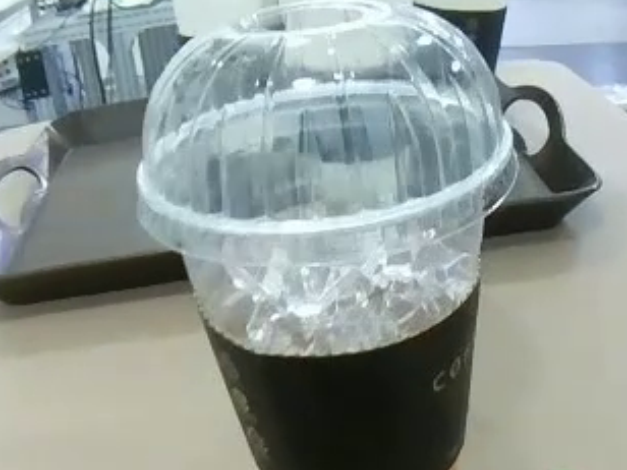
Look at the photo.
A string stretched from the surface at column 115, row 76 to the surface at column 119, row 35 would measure 0.14 m.
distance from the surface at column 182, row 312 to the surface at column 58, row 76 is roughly 2.04 m
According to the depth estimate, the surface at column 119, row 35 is 2.13 m from the camera.
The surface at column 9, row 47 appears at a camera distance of 2.21 m.
